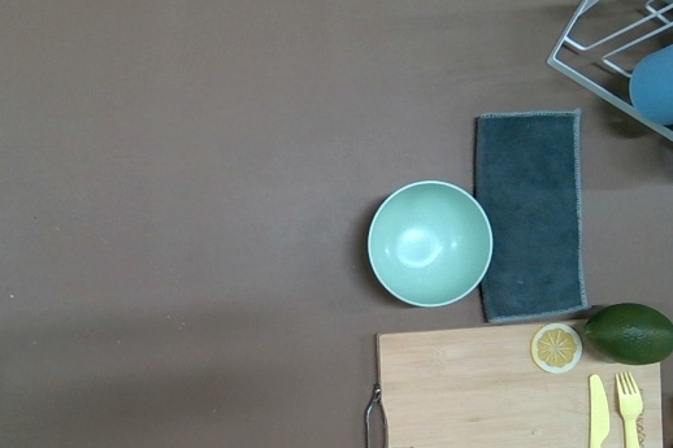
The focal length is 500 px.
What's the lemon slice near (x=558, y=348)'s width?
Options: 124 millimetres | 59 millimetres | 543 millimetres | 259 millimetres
59 millimetres
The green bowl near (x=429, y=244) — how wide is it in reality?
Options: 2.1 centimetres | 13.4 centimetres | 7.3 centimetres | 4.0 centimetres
13.4 centimetres
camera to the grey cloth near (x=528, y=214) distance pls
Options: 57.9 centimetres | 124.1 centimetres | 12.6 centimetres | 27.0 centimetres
57.9 centimetres
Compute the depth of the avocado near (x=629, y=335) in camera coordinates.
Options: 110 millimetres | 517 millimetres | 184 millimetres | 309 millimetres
517 millimetres
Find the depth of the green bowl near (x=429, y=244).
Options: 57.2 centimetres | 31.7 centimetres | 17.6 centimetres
57.2 centimetres
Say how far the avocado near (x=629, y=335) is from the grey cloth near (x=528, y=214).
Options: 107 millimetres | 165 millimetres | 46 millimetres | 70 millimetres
165 millimetres
